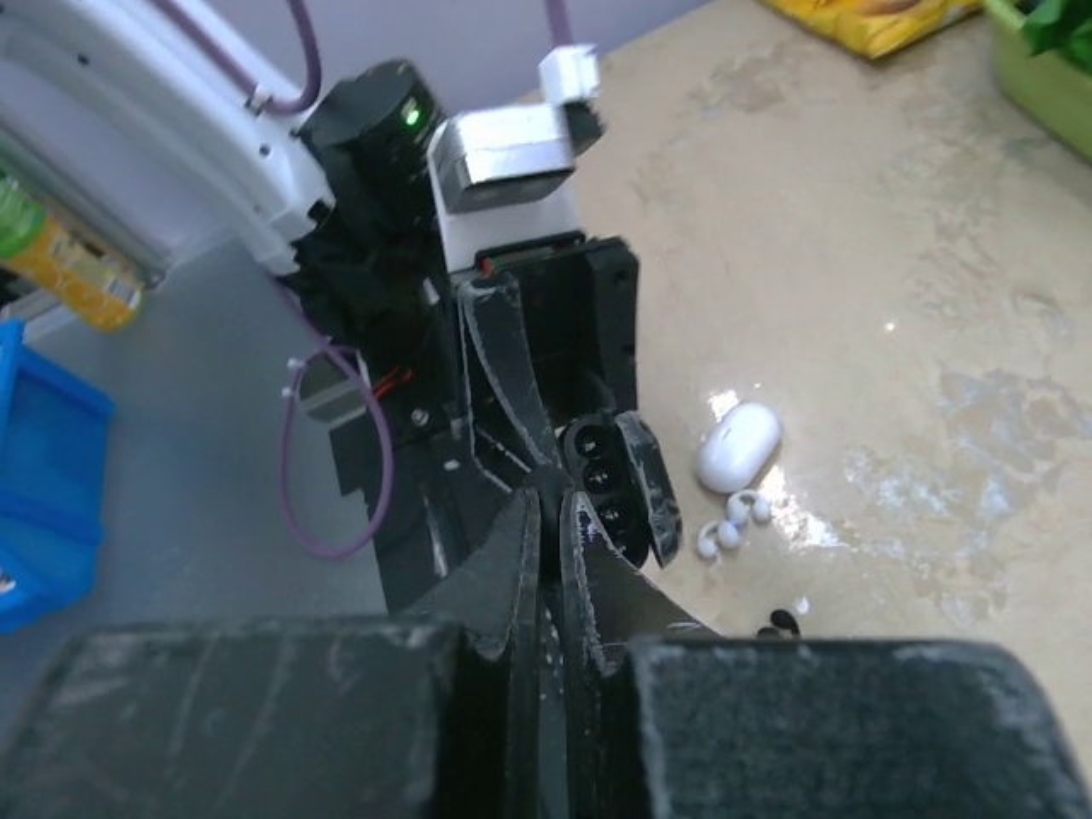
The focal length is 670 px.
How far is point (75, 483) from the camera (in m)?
0.579
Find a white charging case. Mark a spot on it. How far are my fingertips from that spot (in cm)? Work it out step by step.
Where the fingertips would meet: pixel (553, 500), depth ≈ 14.9 cm
White charging case: pixel (741, 444), depth ≈ 43.6 cm
Ahead = object depth − fingertip depth = 43.6 − 14.9 = 28.7 cm
Right of the fingertips ≈ 11.9 cm
Down from the fingertips ≈ -0.2 cm
Total distance = √(ahead² + right² + down²) = √(28.7² + 11.9² + (-0.2)²) = 31.1 cm
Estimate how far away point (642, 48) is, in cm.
69.1
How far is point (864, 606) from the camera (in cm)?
39.3
